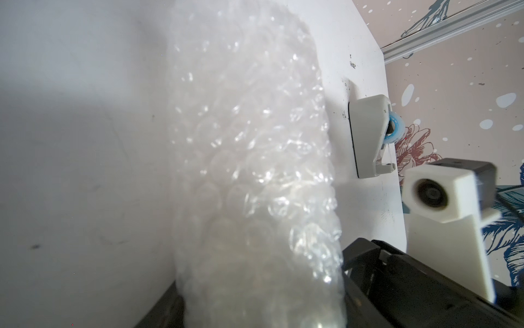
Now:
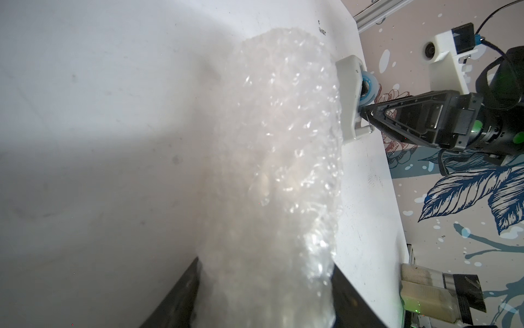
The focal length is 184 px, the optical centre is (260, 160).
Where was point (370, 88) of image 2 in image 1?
[396, 129]
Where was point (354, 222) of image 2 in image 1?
hidden
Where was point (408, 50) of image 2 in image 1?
[433, 88]
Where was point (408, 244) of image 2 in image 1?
hidden
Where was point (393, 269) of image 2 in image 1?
hidden
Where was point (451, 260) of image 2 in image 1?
hidden
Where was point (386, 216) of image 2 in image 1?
hidden
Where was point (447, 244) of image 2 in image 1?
hidden
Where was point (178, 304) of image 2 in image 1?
on the gripper
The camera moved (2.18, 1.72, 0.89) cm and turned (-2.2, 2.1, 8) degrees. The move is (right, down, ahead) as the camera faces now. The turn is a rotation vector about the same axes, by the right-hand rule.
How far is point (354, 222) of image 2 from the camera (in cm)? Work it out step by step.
In image 1: hidden, so can't triangulate
Estimated depth ~ 28.5 cm
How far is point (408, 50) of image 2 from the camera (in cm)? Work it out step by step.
In image 1: (433, 88)
Lens distortion: small, but non-square pixels can throw off triangulation
Estimated depth ~ 56.4 cm
